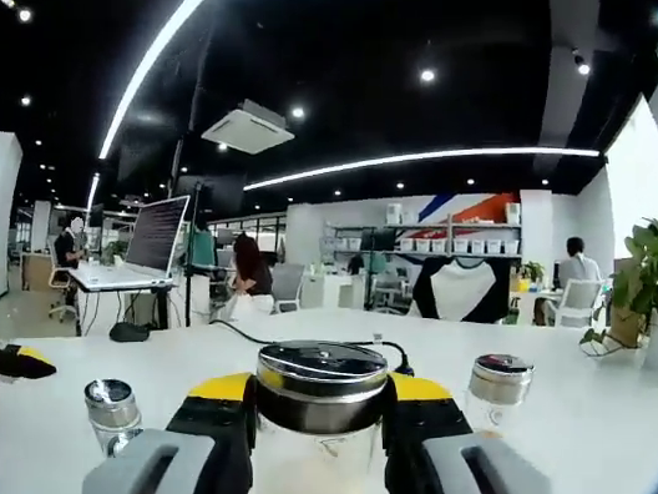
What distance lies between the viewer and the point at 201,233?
1.752 meters

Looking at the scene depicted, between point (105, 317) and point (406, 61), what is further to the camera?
point (406, 61)

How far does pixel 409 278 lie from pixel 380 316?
3.854 metres

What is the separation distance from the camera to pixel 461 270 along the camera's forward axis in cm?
103.8

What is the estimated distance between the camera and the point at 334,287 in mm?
3582

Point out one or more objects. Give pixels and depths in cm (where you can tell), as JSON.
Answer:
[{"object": "seasoning bottle", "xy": [320, 458]}, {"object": "metal cap", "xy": [322, 383], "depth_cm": 8.2}, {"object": "white counter", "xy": [572, 458]}]

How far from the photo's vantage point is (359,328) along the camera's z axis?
774 millimetres

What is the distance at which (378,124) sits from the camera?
134.28 inches

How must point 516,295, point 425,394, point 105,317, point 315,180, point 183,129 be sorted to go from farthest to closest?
1. point 315,180
2. point 516,295
3. point 105,317
4. point 183,129
5. point 425,394

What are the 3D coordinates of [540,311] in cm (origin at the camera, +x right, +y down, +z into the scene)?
(207.4, 59.7, 190.1)

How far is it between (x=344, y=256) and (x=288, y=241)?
1.294 m

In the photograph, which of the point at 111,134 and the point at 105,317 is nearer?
the point at 105,317

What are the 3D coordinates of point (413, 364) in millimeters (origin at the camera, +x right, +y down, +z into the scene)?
(169, 232, 467)

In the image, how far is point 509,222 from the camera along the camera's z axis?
3.859m

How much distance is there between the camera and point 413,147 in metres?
3.959

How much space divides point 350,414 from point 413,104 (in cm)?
345.3

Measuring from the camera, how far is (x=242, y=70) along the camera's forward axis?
2315 millimetres

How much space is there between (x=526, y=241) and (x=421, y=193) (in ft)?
7.819
